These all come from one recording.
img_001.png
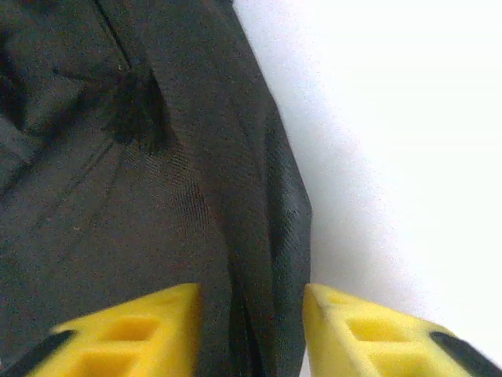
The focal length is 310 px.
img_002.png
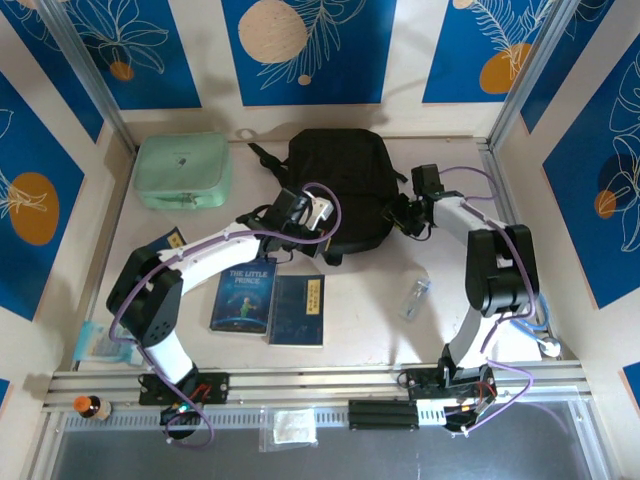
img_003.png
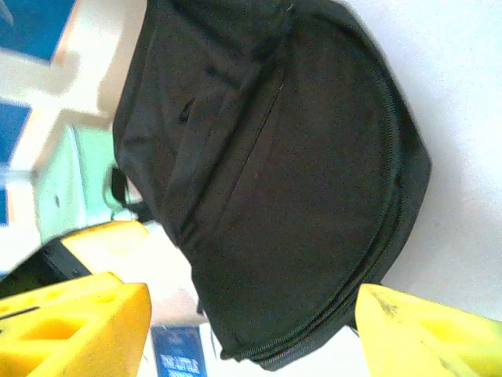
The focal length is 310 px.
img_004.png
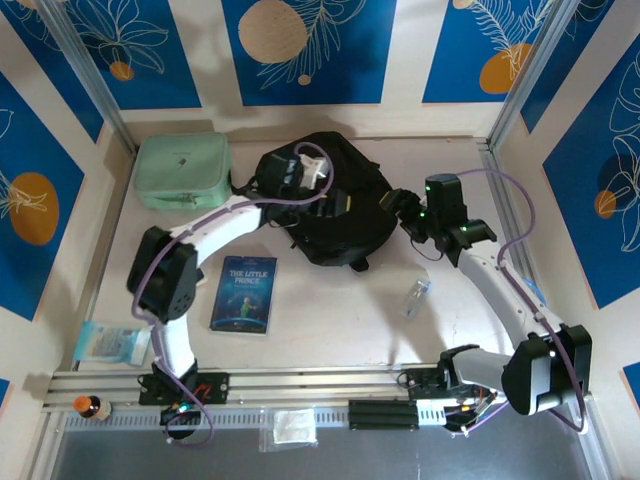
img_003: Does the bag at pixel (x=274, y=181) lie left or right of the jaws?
Right.
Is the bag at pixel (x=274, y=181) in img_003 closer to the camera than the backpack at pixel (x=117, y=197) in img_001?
Nope.
